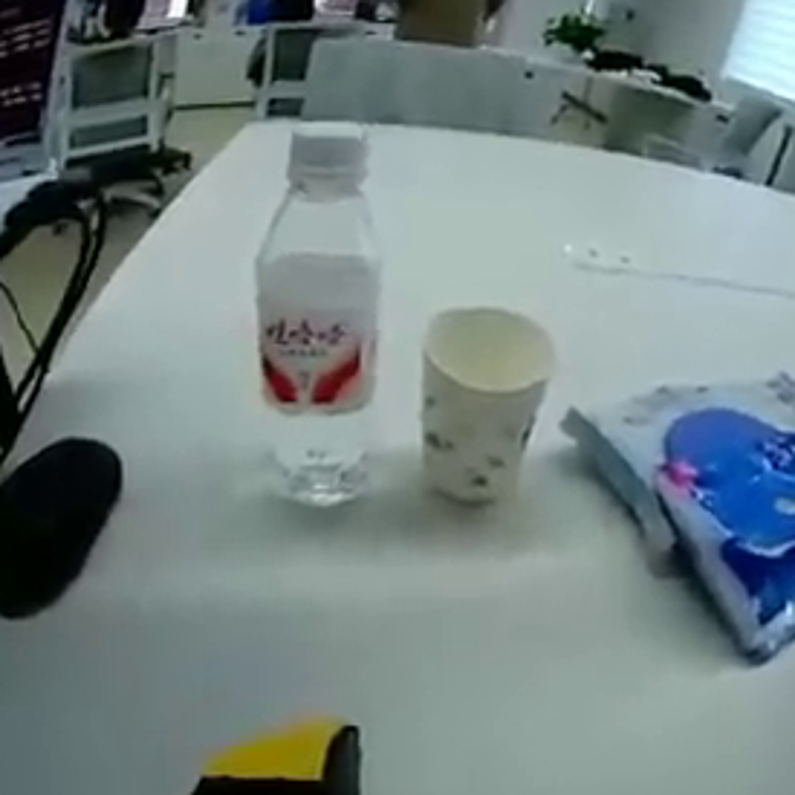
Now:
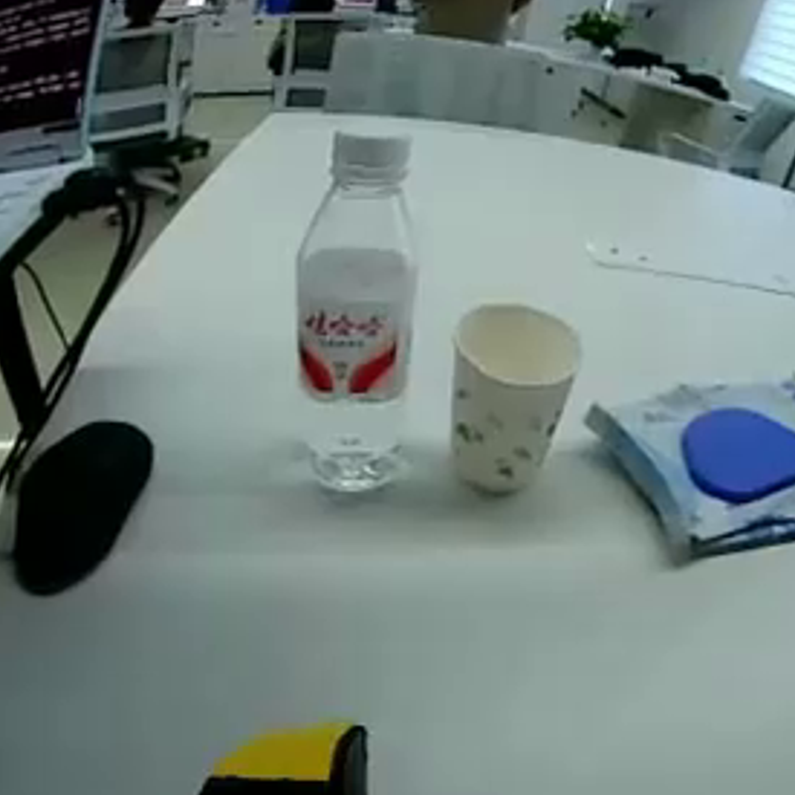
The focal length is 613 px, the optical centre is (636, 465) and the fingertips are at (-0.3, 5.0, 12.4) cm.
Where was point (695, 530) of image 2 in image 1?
[678, 537]
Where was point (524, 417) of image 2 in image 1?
[497, 424]
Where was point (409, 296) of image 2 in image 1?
[372, 301]
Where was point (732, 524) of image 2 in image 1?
[717, 530]
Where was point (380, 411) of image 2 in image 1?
[347, 422]
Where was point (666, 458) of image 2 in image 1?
[646, 462]
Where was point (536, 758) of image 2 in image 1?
[522, 778]
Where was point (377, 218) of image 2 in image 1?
[336, 222]
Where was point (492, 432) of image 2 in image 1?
[464, 440]
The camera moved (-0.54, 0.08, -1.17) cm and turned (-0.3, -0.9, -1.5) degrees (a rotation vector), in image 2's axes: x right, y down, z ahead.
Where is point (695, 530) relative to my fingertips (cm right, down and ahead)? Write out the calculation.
Match in image 1: (678, 537)
Lens distortion: small
With the camera's turn undone = (678, 537) rotated by (0.3, 0.9, 1.5) degrees = (686, 535)
Parallax in x = 686 − 695 = -9 px, too small to triangulate
Depth ≈ 31.9 cm
Right of the camera = (x − centre x) × depth / focal length = (695 − 636) × 31.9 / 613 = 3.1 cm
Down from the camera = (y − centre y) × depth / focal length = (530 − 465) × 31.9 / 613 = 3.4 cm
Offset = (right, down, depth) − fingertips = (3.1, 3.4, 31.9) − (-0.3, 5.0, 12.4) = (3.4, -1.6, 19.5) cm
Between the fingers? no
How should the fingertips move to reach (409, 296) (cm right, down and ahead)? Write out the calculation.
Match in image 1: (372, 301)
Lens distortion: too large to triangulate
Depth ≈ 23.5 cm
Right of the camera ≈ -9.4 cm
Down from the camera ≈ -7.0 cm
Offset = (right, down, depth) − fingertips = (-9.4, -7.0, 23.5) − (-0.3, 5.0, 12.4) = (-9.1, -12.0, 11.1) cm
Between the fingers? no
